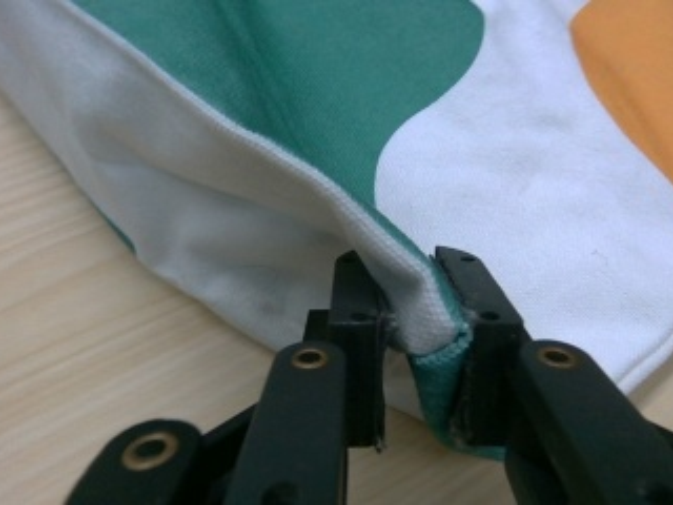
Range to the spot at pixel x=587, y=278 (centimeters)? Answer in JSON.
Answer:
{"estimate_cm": 15.5}
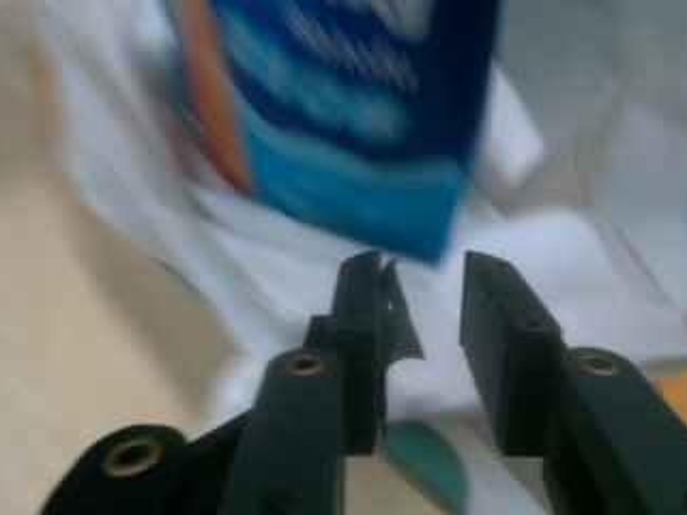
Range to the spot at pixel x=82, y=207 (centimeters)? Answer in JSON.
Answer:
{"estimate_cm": 23.5}
